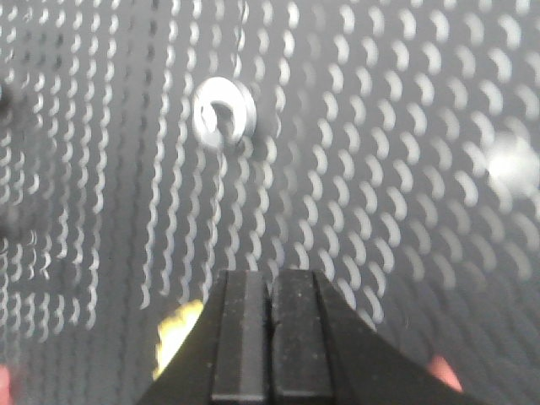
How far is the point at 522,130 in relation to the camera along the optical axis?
21.8 cm

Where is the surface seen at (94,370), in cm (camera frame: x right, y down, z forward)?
(-14.7, 15.3, 35.9)

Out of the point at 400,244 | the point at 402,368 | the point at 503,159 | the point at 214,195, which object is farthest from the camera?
the point at 214,195

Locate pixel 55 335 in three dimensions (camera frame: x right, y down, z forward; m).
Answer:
(-0.186, 0.127, 0.369)

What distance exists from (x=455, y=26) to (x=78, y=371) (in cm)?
38.5

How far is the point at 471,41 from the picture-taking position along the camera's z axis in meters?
0.220

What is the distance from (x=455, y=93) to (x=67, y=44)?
0.860 feet

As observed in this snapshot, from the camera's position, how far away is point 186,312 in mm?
306

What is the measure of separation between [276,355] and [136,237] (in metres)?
0.260

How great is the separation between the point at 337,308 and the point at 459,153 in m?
0.172

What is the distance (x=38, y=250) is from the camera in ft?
1.178

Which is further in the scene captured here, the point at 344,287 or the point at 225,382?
the point at 344,287

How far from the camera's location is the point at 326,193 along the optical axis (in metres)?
0.259

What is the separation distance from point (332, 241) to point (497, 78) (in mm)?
127

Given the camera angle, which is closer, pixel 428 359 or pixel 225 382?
pixel 225 382

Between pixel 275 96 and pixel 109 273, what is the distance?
0.193 meters

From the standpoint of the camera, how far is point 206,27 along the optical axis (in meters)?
0.265

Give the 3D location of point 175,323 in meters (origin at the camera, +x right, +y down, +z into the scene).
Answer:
(-0.063, 0.091, 0.286)

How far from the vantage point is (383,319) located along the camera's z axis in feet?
0.843

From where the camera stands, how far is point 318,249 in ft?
0.870

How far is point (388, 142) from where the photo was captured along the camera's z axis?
24.1 centimetres

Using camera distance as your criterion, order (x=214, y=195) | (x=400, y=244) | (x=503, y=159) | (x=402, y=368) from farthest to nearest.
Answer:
(x=214, y=195) → (x=400, y=244) → (x=503, y=159) → (x=402, y=368)

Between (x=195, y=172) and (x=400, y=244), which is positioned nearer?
(x=400, y=244)
